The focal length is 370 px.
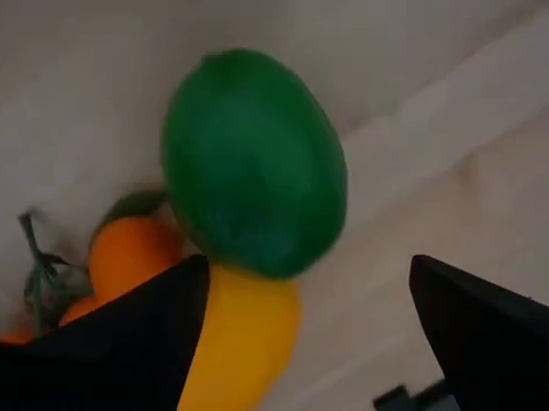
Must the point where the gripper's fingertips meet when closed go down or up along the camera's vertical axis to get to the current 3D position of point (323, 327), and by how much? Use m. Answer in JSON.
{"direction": "down", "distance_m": 0.058}

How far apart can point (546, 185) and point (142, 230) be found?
0.236 m

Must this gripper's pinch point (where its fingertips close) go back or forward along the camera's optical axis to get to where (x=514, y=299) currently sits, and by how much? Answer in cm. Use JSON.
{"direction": "back", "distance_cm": 3.5}

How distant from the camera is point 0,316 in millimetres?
190

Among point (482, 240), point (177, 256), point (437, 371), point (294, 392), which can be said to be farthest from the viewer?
point (437, 371)

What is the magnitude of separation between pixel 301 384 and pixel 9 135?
0.221 metres

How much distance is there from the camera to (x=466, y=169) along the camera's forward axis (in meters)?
0.210

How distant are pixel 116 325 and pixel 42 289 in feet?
0.482

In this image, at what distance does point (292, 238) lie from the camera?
12.8 cm

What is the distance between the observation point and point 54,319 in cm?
18.4

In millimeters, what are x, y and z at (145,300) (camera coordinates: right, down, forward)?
(-26, 19, 74)

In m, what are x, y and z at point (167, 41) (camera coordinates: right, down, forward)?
(-0.045, -0.069, 0.156)

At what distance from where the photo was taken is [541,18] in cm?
18.3

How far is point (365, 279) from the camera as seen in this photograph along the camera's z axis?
22.6 centimetres

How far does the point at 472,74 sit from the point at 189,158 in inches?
6.11

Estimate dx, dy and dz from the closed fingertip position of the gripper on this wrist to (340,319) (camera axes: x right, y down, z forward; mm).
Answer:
(30, 53, 126)

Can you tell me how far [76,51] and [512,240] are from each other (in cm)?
26.6

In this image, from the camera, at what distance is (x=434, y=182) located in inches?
8.20

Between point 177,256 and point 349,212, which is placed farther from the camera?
point 349,212

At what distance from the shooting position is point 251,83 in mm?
117

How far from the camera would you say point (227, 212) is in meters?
0.122

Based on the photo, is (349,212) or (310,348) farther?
(310,348)

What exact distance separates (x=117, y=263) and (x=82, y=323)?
3.38 inches

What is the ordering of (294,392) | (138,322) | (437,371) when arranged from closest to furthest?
(138,322)
(294,392)
(437,371)

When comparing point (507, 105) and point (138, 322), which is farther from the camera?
point (507, 105)

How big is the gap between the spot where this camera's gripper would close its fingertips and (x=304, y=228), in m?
0.022

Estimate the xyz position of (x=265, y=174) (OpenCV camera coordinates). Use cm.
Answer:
(-0.3, -1.0, 11.8)
